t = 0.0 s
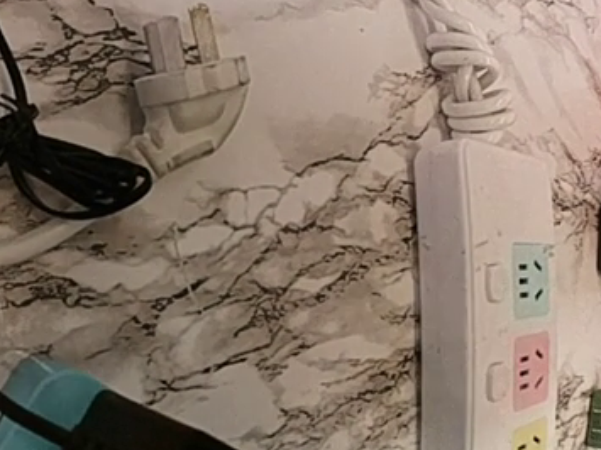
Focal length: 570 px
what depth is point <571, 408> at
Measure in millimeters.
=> The camera is 331 millimetres from point <571, 408>.
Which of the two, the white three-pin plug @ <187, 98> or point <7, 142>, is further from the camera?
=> The white three-pin plug @ <187, 98>, it's more distant.
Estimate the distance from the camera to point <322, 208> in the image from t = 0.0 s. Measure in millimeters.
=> 217 millimetres.
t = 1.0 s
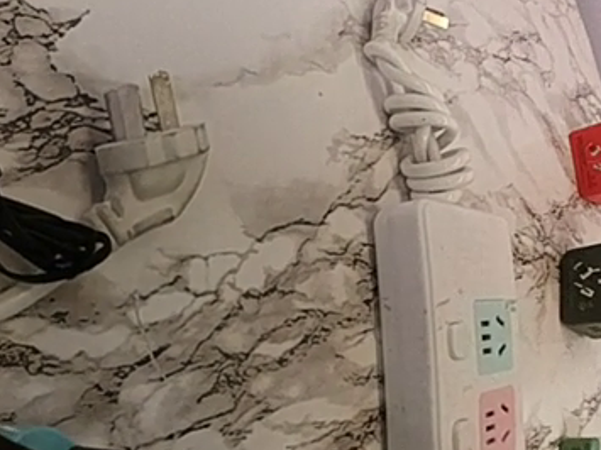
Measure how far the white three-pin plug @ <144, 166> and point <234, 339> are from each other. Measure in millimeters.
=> It comes to 73 millimetres.
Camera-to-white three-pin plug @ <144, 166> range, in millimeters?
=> Somewhere near 156 millimetres.
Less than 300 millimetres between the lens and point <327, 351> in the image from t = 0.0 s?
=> Yes.
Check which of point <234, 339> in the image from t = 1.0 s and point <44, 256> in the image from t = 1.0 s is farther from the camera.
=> The more distant is point <234, 339> in the image from t = 1.0 s.
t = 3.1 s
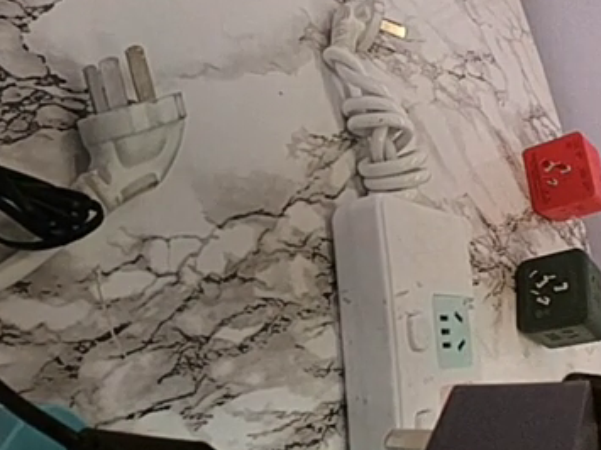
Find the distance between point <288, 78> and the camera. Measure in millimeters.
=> 267 millimetres.
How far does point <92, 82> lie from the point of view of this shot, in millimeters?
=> It's roughly 168 millimetres from the lens.
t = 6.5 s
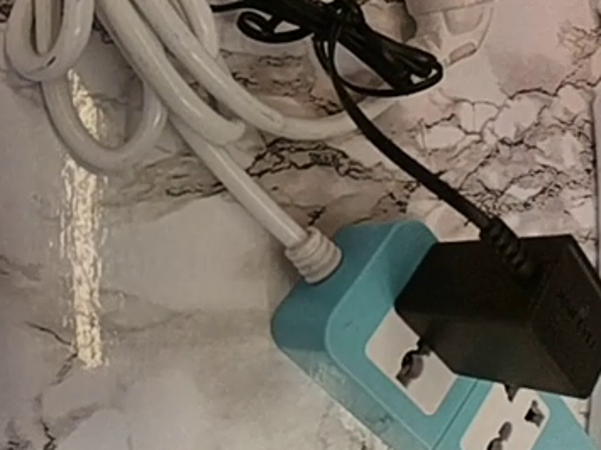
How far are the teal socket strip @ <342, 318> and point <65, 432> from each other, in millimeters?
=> Just about 82 millimetres.
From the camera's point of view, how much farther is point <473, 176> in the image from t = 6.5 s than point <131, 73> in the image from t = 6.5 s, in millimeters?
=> 59 millimetres, approximately.
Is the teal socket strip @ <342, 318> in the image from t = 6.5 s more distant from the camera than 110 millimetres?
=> Yes.
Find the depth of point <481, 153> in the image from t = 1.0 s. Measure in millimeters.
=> Approximately 342 millimetres.
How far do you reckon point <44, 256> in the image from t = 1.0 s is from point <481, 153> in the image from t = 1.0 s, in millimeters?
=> About 275 millimetres.
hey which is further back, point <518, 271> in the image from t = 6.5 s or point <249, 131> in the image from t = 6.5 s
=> Farther: point <249, 131> in the image from t = 6.5 s
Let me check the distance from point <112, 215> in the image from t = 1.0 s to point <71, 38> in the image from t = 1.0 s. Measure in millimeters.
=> Around 68 millimetres, point to point.
